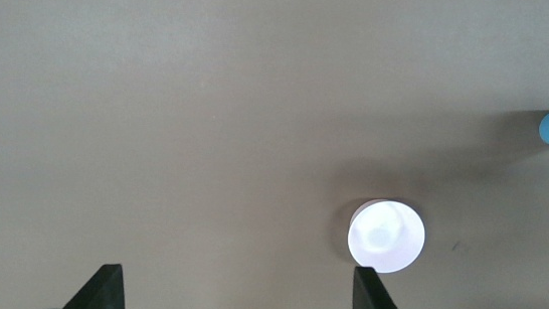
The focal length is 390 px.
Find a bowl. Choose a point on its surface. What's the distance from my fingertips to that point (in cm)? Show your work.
Where the fingertips would meet: pixel (238, 289), depth ≈ 16.4 cm
Bowl: pixel (385, 237), depth ≈ 64.4 cm
Forward = object depth - fingertip depth = 64.4 - 16.4 = 48.0 cm
Right of the fingertips ≈ 21.4 cm
Down from the fingertips ≈ 9.5 cm
Total distance = √(forward² + right² + down²) = √(48.0² + 21.4² + 9.5²) = 53.4 cm
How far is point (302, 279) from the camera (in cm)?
66.7
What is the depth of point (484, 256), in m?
0.654
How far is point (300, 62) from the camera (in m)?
0.599
